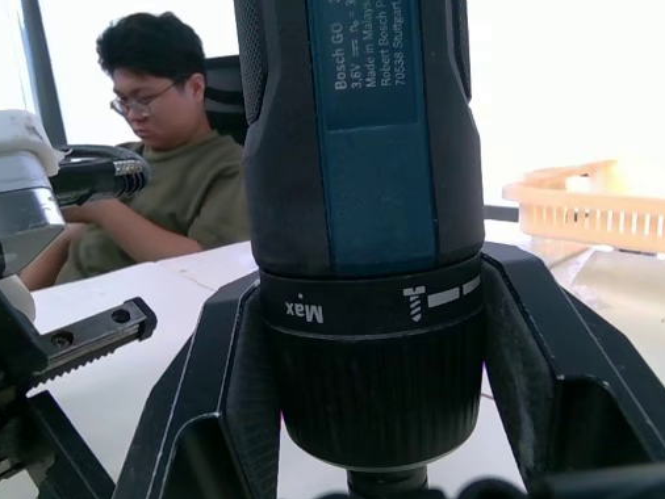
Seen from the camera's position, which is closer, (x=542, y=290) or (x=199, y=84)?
(x=542, y=290)

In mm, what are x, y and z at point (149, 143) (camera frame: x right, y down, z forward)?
(-365, -210, 1010)

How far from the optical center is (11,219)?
0.316ft

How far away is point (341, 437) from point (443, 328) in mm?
24

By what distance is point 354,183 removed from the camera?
69mm

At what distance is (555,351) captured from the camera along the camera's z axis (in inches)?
2.46

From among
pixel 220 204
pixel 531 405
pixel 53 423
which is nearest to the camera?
pixel 531 405

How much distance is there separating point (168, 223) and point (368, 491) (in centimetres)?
91.0

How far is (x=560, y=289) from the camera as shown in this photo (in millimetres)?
72

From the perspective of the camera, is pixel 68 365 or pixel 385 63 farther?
pixel 68 365

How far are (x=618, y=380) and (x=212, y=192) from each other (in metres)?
0.900

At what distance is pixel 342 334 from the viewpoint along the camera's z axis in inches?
2.90

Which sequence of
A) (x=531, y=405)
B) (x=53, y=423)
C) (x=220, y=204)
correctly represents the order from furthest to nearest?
1. (x=220, y=204)
2. (x=53, y=423)
3. (x=531, y=405)

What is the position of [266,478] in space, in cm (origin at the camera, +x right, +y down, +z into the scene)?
(-1.0, 3.3, 7.3)

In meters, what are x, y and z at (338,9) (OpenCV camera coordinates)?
(0.001, -0.031, 0.066)

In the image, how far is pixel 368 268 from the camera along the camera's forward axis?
0.233ft

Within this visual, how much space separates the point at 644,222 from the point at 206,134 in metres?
0.799

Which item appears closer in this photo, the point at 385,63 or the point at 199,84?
the point at 385,63

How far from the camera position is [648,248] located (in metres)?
0.448

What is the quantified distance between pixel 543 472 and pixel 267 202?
51 millimetres

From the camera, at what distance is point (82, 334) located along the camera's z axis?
142 millimetres

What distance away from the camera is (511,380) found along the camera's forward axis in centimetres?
7.3
